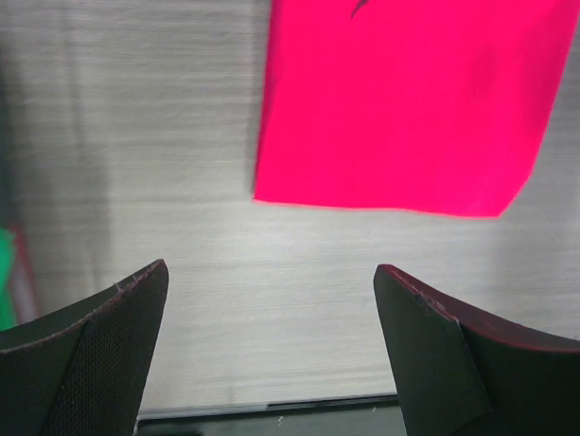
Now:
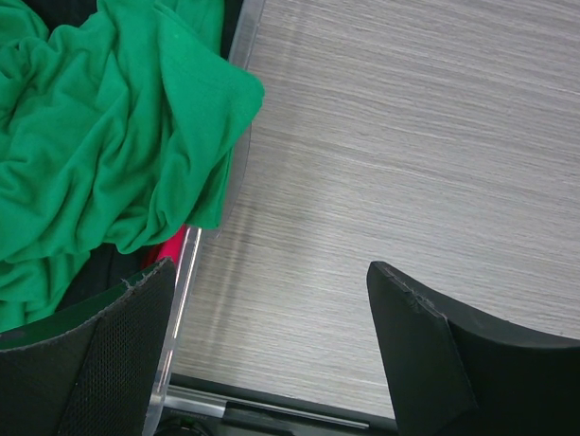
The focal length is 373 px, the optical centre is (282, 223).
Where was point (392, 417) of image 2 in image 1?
[280, 399]
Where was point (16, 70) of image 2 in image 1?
out of view
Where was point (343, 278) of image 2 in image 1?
[204, 308]
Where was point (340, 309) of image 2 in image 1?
[209, 333]
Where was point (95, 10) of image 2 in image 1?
out of view
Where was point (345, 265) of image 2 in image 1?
[203, 298]
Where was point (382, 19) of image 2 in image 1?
[165, 41]
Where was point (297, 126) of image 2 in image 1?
[111, 184]
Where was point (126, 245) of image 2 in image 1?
out of view
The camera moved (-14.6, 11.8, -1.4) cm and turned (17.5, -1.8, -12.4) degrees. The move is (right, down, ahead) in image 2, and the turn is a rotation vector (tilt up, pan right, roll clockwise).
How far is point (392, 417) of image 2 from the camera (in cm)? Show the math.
Same point in image 1: (280, 399)
Lens distortion: small
Without the rotation = (280, 399) rotated by (-17.5, 1.8, 12.4) degrees = (232, 562)
Parallax in x = 232 - 392 = -160 px
Pixels from centre = 232 - 282 = -50 px
Depth = (focal length * move right - pixels from centre * move ahead) / parallax = (373 * (-14.6) - (-50) * (-1.4)) / (-160) = (-5445.8 - 70) / (-160) = -5515.8 / (-160) = 34.5 cm
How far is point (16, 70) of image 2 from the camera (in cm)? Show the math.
Same point in image 1: out of view, so can't triangulate
Depth: about 21.6 cm
